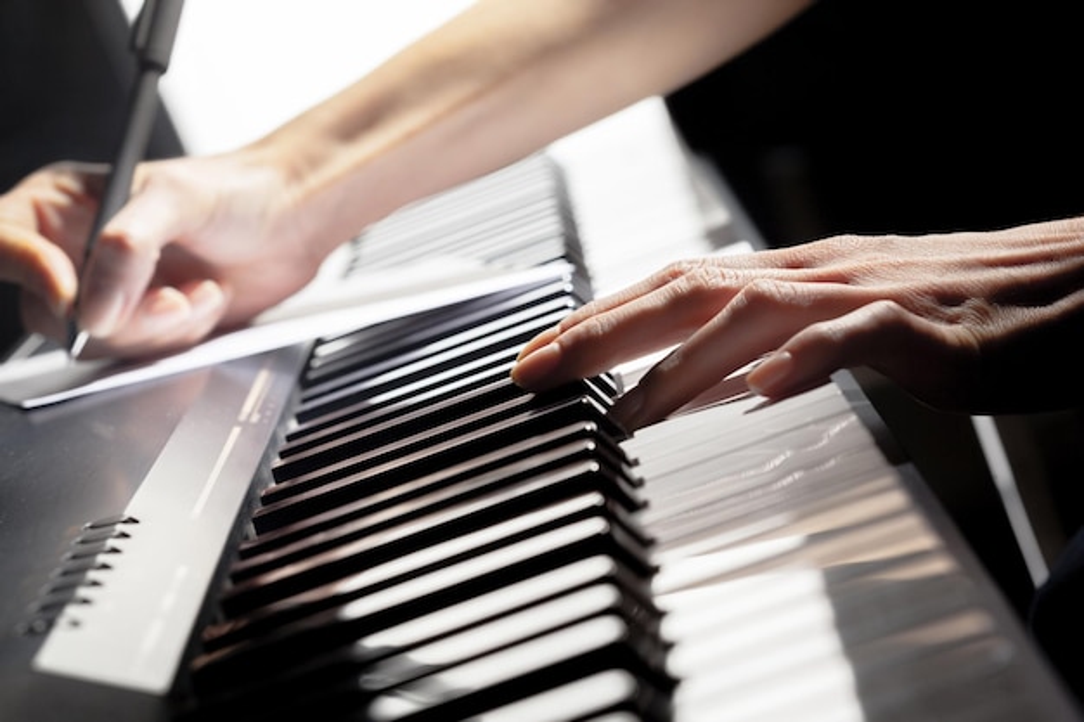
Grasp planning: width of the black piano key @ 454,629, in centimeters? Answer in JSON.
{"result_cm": 1.1}

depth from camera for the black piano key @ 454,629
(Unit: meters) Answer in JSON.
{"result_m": 0.359}

